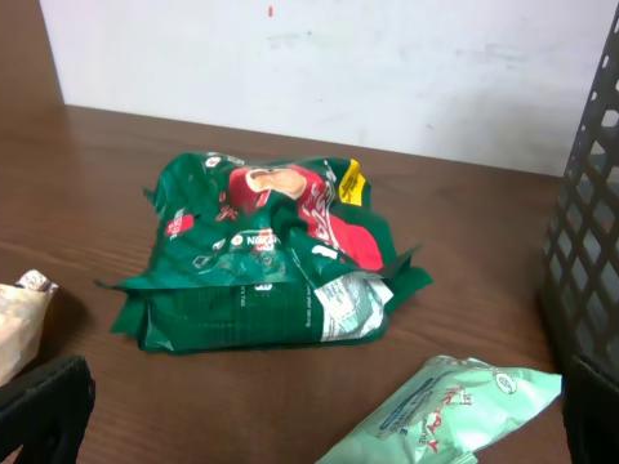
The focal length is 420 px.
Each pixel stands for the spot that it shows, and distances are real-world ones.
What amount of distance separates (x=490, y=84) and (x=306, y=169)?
12.75 inches

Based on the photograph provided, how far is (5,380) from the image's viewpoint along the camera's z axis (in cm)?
23.3

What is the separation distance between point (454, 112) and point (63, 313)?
1.699 feet

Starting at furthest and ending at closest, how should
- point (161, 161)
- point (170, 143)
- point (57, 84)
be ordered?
point (57, 84) → point (170, 143) → point (161, 161)

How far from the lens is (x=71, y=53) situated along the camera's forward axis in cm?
65.1

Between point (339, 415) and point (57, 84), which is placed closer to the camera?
point (339, 415)

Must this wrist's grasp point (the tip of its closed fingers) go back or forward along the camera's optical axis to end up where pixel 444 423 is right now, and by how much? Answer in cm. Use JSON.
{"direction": "forward", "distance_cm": 11.2}

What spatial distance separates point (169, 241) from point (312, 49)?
0.373 metres

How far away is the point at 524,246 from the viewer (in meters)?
0.444

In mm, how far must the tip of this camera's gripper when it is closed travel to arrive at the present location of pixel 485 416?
163

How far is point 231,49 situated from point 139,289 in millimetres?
445

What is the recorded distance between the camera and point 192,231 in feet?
1.077

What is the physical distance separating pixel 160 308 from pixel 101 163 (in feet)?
1.130

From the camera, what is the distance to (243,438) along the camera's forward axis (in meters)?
0.252

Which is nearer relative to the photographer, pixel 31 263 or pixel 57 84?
pixel 31 263

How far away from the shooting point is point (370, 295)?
0.303m

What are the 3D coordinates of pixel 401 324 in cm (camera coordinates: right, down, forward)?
(7.4, 7.4, 34.0)

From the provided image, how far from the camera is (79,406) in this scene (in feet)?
0.289

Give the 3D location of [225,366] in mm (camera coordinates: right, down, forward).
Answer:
(-60, 95, 293)

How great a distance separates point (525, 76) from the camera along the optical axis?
1.748 feet

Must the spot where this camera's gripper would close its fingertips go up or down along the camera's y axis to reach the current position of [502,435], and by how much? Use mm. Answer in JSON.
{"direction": "down", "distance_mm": 70}

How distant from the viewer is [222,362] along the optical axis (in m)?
0.295

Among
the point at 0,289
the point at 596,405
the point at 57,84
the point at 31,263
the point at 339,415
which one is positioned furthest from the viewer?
the point at 57,84

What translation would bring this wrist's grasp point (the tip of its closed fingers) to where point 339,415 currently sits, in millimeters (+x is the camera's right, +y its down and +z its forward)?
(24, 85, 175)

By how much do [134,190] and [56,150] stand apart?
170mm

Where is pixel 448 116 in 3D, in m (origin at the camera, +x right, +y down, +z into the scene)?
(0.189, -0.158, 0.579)
